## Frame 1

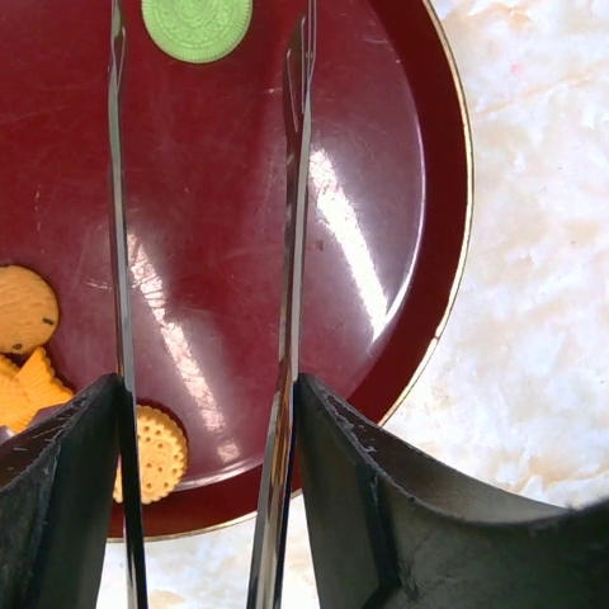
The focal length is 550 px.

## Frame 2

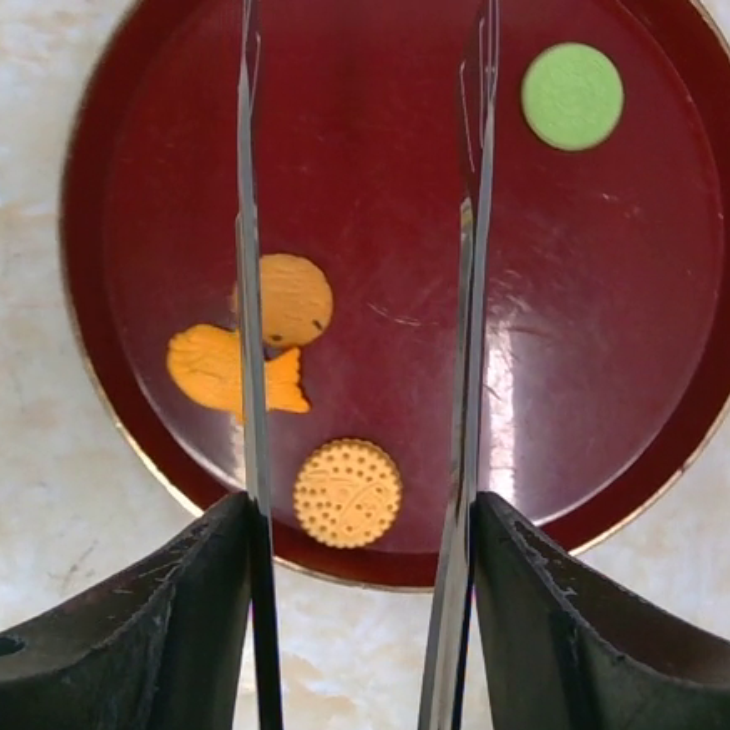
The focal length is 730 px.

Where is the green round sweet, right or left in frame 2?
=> right
